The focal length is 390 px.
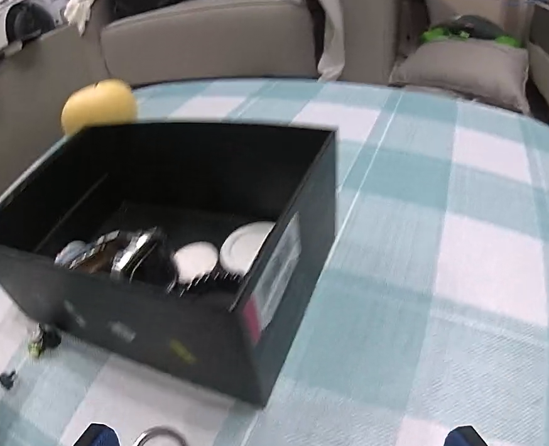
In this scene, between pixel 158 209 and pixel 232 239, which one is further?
pixel 158 209

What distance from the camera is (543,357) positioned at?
0.15 meters

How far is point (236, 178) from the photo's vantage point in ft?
0.75

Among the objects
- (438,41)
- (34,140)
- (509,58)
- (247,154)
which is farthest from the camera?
(438,41)

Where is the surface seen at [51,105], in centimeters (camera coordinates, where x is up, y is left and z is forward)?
(17.3, 29.0, 44.0)

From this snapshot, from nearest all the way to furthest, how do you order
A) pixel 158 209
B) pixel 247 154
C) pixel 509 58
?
pixel 247 154
pixel 158 209
pixel 509 58

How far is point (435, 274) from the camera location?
7.93 inches

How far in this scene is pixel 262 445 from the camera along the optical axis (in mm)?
140

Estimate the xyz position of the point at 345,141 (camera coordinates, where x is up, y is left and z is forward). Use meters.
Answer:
(0.070, -0.058, 0.319)

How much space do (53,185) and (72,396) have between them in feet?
0.43

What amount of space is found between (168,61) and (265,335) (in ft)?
5.01

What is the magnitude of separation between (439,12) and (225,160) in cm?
174.3

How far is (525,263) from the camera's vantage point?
0.665 ft

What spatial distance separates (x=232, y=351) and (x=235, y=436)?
5.1 cm

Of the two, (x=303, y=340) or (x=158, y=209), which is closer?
(x=303, y=340)

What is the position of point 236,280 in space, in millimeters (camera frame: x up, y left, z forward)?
(-30, 20, 200)

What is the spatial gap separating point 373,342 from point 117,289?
11.7 cm

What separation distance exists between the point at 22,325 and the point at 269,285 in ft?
0.59

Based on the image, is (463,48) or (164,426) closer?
(164,426)

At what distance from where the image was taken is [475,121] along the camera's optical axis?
0.35 m

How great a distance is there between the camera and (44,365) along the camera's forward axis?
180mm

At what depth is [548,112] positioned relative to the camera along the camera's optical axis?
1019 mm

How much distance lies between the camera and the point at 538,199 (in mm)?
251
